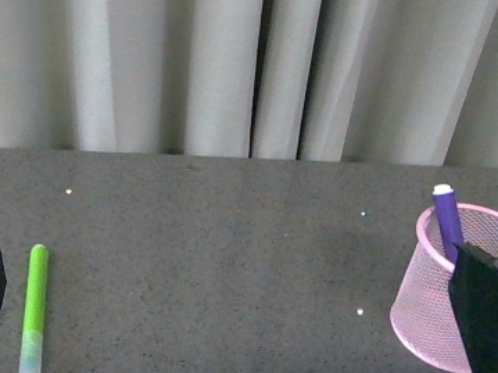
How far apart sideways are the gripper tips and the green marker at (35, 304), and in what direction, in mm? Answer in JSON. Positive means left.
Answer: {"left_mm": 117}
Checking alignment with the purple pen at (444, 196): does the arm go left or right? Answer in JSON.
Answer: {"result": "right"}
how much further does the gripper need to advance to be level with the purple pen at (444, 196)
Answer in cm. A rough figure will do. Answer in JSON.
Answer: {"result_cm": 26}
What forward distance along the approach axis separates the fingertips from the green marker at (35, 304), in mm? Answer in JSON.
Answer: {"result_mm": 241}
